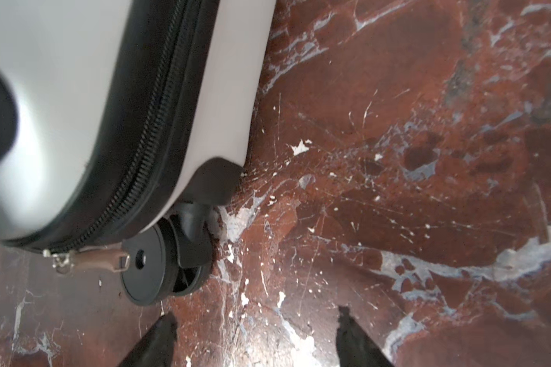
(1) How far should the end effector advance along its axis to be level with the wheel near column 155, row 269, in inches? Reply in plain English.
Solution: 2.6 inches along the approach axis.
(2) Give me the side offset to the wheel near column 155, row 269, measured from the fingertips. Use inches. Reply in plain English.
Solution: 2.4 inches left.
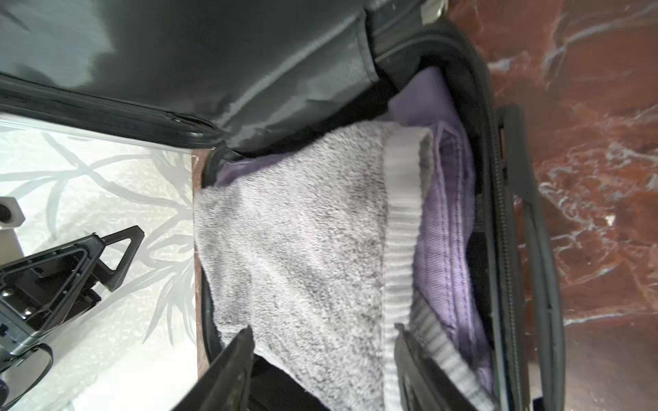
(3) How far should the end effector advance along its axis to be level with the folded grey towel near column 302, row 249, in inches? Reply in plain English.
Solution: 4.0 inches along the approach axis.
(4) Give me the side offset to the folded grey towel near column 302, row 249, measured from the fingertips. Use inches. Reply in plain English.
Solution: 0.5 inches left.
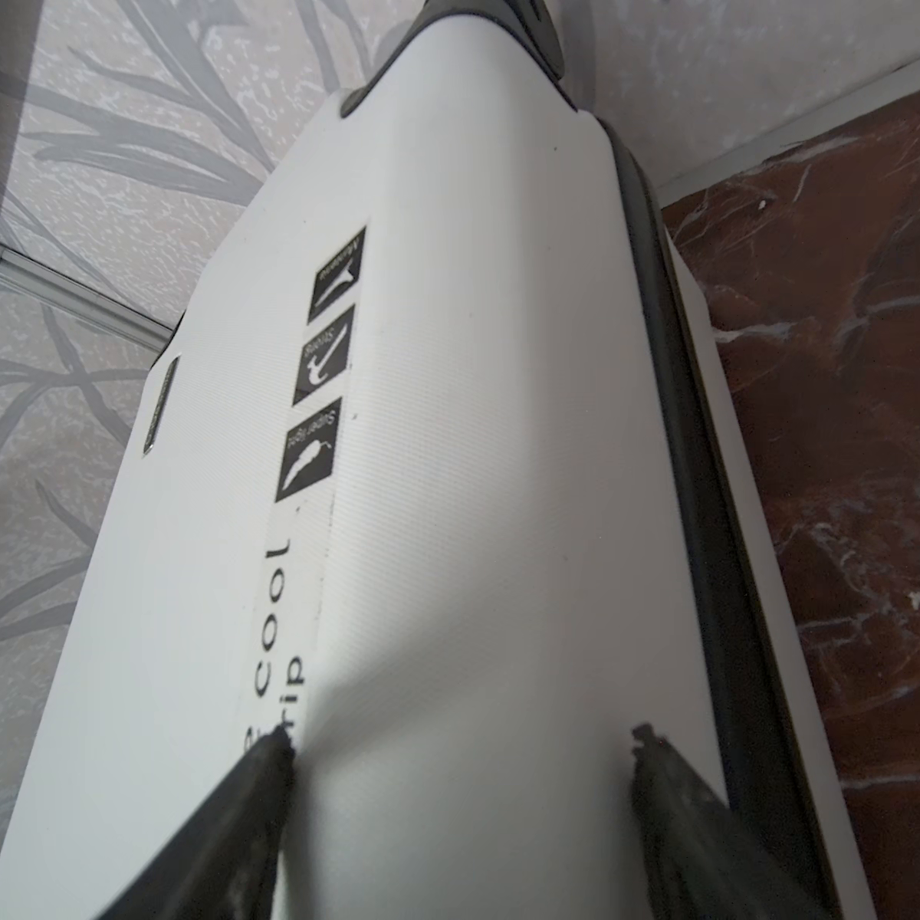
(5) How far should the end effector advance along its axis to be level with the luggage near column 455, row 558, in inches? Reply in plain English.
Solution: 0.7 inches along the approach axis.
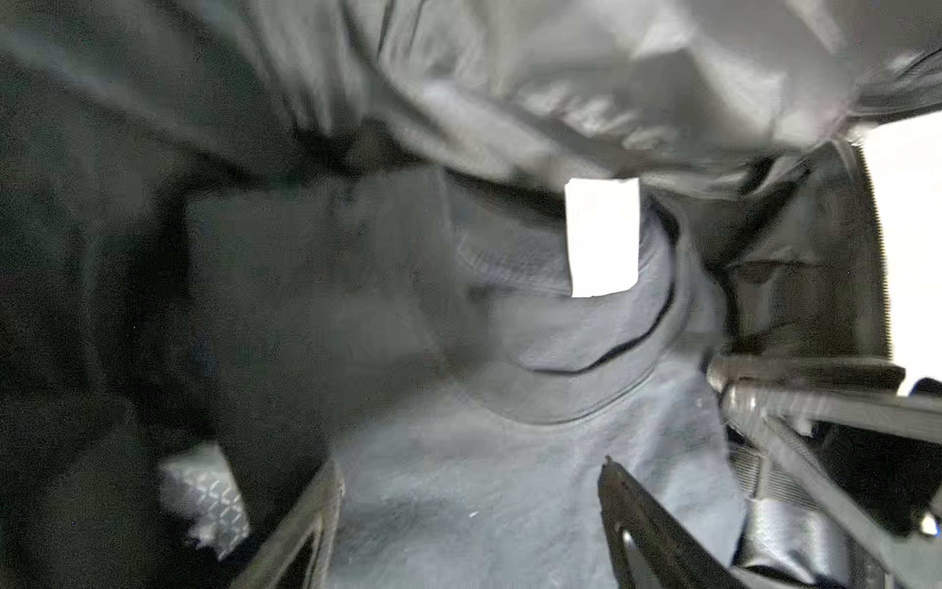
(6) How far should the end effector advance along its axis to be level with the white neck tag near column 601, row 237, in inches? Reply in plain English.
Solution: 3.1 inches along the approach axis.
